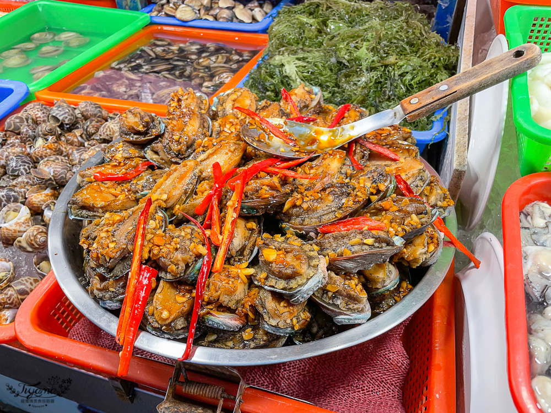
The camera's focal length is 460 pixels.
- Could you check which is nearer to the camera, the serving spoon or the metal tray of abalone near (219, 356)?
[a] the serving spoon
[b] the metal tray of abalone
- [b]
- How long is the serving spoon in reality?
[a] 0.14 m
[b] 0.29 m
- [b]
